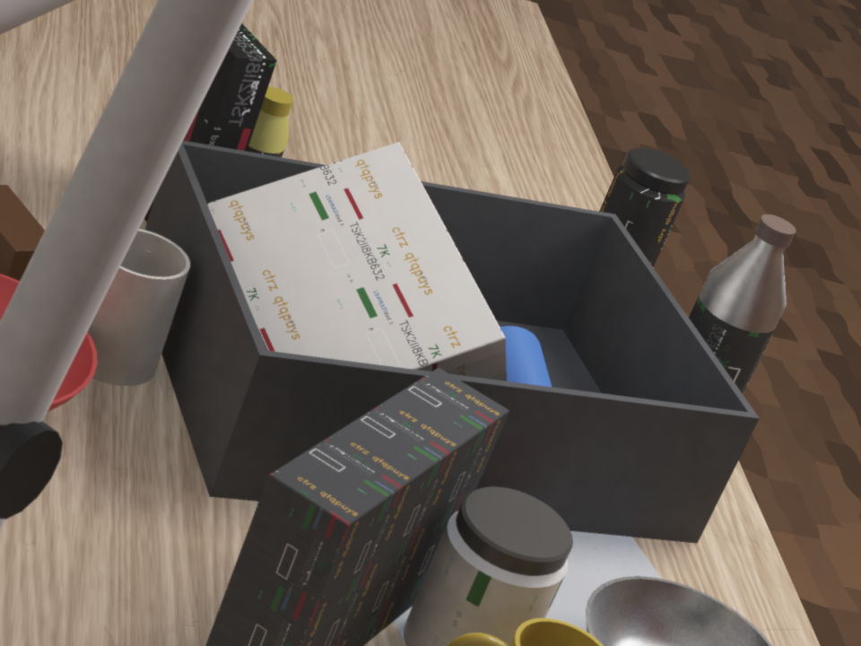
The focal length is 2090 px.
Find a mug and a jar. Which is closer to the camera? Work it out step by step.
Mug: pixel (138, 310), depth ≈ 149.8 cm
Jar: pixel (491, 569), depth ≈ 131.2 cm
Depths: 131.2 < 149.8
Answer: jar
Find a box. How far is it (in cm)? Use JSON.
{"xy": [359, 269], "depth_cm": 153.0}
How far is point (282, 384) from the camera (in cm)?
141.3
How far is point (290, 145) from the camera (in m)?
1.984
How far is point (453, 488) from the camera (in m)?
1.353
